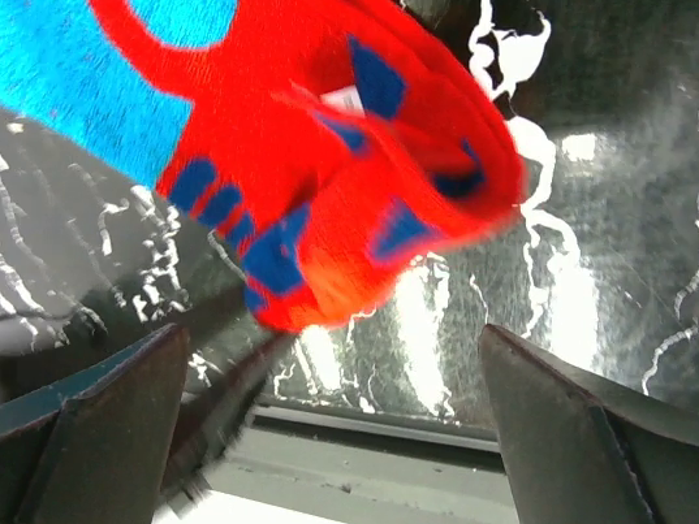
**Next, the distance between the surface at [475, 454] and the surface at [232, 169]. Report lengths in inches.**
Just about 8.7in.

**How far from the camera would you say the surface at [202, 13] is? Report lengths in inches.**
Estimated at 6.8in.

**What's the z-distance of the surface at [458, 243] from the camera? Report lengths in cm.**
20.8cm.

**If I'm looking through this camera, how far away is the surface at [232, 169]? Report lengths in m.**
Looks like 0.208m.

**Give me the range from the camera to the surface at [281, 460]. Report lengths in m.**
Its depth is about 0.386m.

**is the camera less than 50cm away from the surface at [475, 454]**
Yes.

